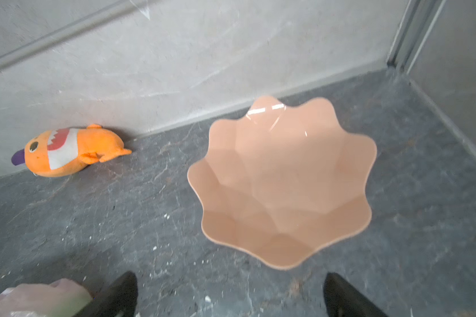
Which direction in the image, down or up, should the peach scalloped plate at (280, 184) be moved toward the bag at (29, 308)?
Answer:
Down.
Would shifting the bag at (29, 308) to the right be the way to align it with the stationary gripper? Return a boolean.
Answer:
True
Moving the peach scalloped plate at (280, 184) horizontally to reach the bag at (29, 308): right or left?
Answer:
Left.
